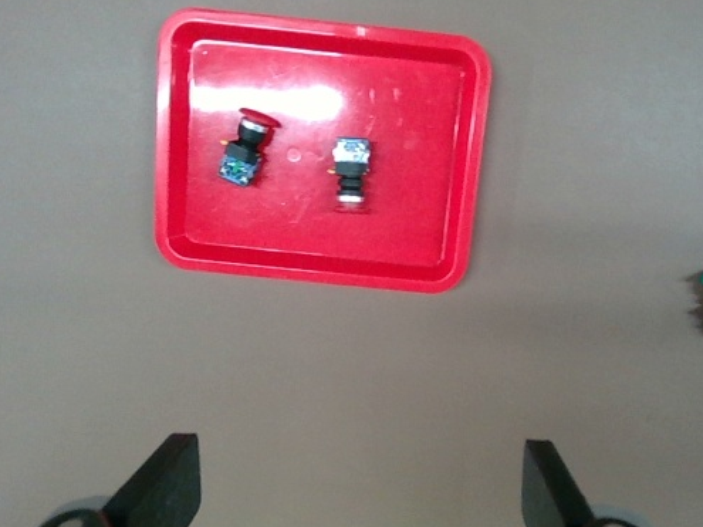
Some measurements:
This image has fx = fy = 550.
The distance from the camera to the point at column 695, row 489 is 65.0 cm.
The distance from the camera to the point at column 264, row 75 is 58.8 cm.
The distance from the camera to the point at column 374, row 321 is 63.3 cm.
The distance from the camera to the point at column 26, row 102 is 61.1 cm.
